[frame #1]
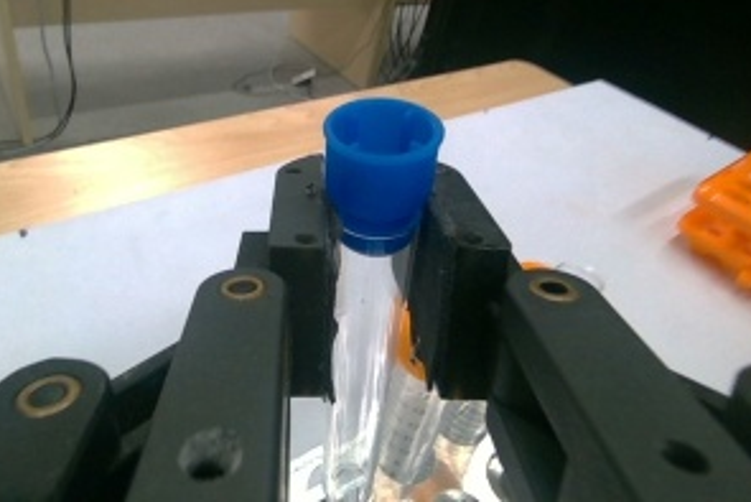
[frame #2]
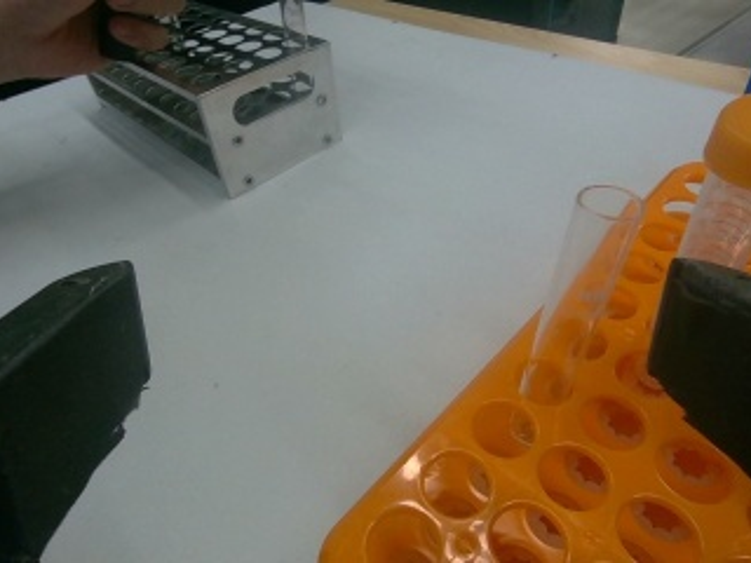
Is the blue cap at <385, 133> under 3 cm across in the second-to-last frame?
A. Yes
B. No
A.
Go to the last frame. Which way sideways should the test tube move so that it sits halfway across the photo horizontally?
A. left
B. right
A.
